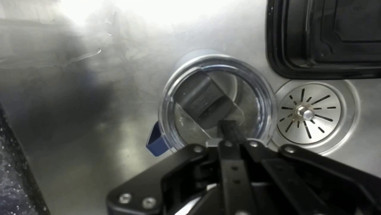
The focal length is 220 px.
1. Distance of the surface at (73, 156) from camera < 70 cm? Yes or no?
yes
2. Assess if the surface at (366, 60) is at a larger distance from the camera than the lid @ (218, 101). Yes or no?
yes
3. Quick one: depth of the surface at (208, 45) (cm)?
Its depth is about 26.5 cm.
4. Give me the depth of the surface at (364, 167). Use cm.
I'd estimate 31.2 cm.
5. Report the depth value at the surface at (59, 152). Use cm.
About 29.5 cm from the camera.
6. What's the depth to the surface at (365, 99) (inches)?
Approximately 11.1 in.
